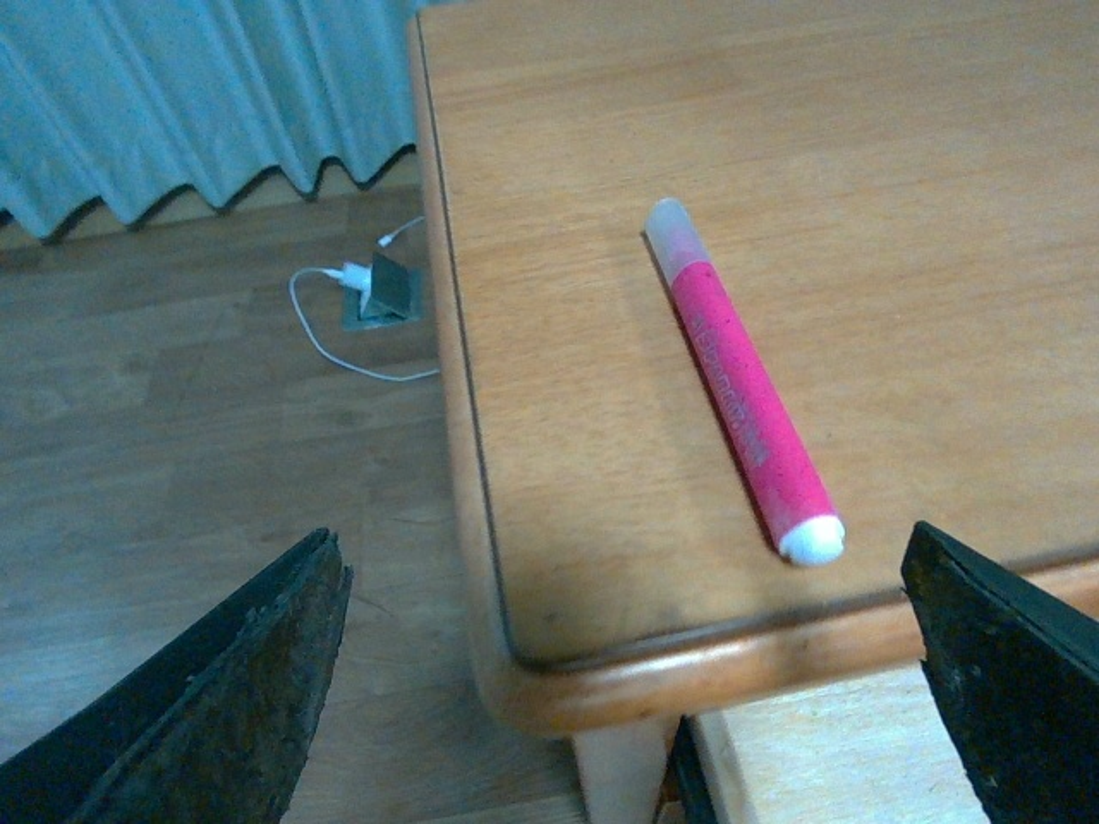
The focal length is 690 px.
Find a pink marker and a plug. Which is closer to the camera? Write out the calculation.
Pink marker: pixel (742, 383), depth: about 18.2 cm
Plug: pixel (356, 275), depth: about 101.4 cm
Comparison: 18.2 < 101.4
Answer: pink marker
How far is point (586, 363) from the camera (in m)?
0.209
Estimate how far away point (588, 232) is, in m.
0.252
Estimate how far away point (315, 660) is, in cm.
9.3
